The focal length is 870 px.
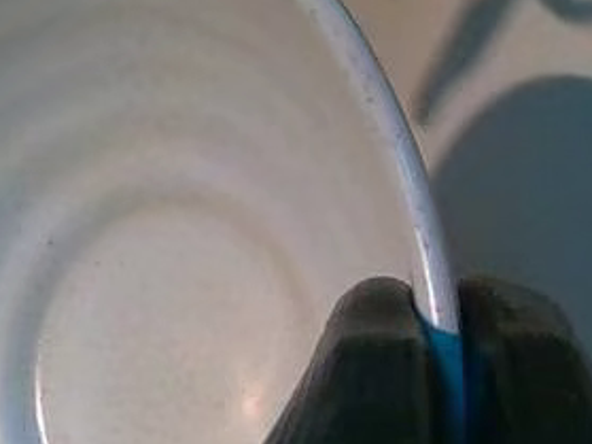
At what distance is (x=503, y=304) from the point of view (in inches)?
3.21

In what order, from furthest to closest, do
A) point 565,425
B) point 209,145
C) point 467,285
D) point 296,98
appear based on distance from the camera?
point 209,145 > point 296,98 > point 467,285 > point 565,425

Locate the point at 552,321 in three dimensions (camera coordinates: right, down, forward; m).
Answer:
(0.024, 0.009, 0.079)

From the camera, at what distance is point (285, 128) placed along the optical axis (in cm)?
13.3

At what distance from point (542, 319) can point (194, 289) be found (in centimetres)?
8.9

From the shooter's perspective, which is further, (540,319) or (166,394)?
(166,394)

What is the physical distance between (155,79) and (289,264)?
0.130 feet

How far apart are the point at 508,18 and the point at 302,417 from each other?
198 mm

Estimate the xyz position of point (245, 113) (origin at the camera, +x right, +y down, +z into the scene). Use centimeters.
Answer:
(-0.8, -1.7, 13.9)

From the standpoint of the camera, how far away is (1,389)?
0.180 meters

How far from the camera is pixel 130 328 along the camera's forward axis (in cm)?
16.6

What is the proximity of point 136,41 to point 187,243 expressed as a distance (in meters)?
0.036

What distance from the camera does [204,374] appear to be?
155 mm

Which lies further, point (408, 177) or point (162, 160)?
point (162, 160)

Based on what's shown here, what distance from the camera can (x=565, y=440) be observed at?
6.6cm

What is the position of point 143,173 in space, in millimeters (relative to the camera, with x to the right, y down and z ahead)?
(-28, -9, 161)

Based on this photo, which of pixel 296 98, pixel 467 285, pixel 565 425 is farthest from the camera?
pixel 296 98

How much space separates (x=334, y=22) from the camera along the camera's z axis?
0.293 feet

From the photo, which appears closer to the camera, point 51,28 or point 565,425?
point 565,425

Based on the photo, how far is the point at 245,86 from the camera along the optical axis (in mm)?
136

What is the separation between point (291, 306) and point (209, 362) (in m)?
0.022

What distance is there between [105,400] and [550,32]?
0.472ft

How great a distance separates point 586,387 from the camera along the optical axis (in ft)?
0.230
